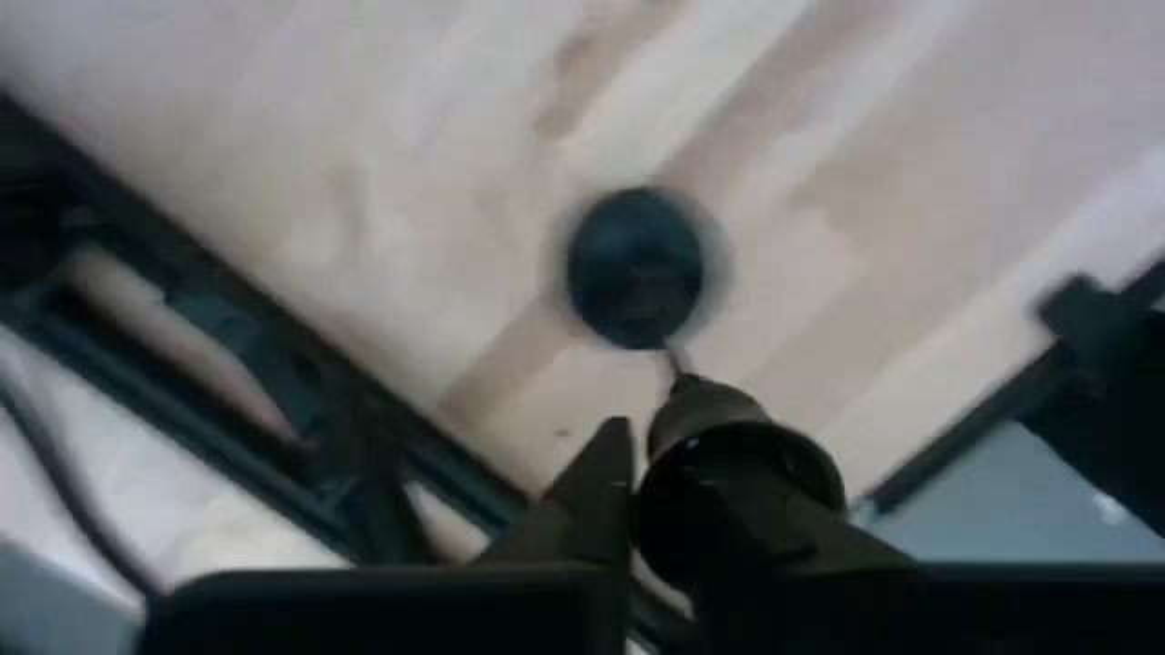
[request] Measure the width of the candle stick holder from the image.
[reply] 58mm
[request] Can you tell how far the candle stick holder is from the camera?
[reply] 246mm
